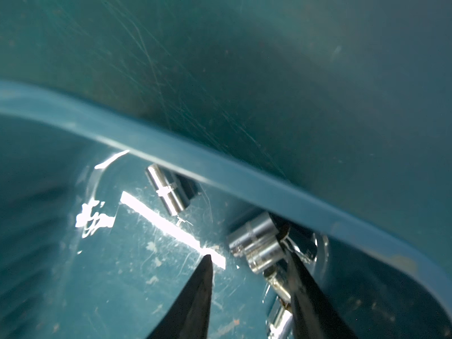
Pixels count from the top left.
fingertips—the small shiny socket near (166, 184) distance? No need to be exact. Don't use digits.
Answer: six centimetres
